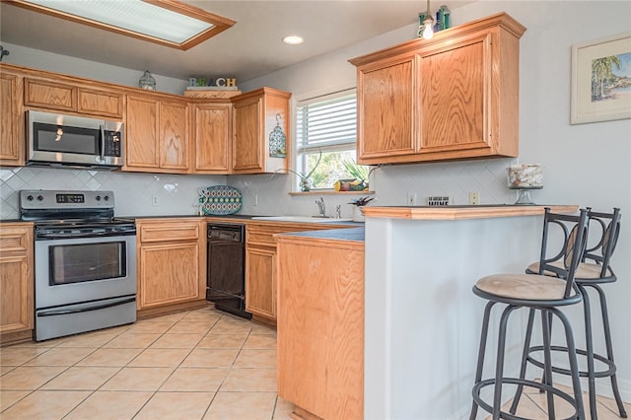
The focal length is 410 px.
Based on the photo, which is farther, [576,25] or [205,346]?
[205,346]

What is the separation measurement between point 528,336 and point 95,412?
7.09 ft

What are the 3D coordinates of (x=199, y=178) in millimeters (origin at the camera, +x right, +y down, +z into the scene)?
(-1364, -366, 4883)

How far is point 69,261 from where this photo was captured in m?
3.33

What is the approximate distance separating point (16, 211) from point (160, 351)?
6.37 ft

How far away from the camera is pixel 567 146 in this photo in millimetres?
2473

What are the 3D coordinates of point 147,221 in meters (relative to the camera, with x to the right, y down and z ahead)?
(-1.54, 0.10, 3.79)

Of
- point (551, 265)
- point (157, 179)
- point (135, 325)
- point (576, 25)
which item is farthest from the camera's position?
point (157, 179)

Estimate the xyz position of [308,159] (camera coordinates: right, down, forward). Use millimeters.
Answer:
(-75, -517, 4223)

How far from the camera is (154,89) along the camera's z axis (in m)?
4.40

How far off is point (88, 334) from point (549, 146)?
3.67 meters

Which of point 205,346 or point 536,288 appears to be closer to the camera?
point 536,288

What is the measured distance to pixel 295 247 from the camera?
1.98m

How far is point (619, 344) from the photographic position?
2311 millimetres

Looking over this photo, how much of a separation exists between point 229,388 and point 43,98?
2891 mm

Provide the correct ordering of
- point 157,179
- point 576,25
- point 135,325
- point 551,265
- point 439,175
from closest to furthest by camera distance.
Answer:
point 551,265
point 576,25
point 439,175
point 135,325
point 157,179

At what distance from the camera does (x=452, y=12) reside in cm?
298

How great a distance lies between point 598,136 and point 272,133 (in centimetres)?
276

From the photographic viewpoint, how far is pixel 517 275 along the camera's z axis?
175 centimetres

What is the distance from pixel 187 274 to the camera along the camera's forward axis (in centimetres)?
405

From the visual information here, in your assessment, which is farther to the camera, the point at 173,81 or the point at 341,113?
the point at 173,81

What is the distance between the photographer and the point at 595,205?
237 centimetres
